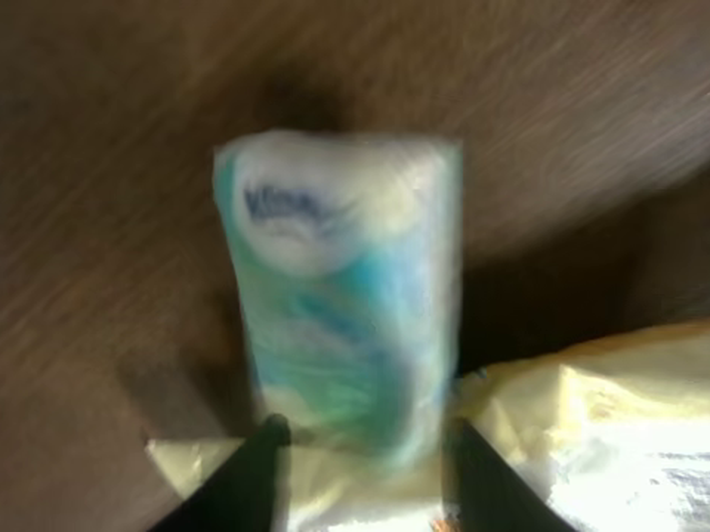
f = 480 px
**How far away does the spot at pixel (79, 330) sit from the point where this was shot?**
~16.1 cm.

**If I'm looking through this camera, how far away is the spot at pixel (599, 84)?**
~12.0 cm.

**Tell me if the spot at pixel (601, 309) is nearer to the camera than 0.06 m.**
No.

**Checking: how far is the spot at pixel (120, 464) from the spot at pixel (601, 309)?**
~17.7 cm.

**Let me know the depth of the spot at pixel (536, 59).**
~11.9 cm.

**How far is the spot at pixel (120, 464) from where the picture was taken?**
~18.0 cm.

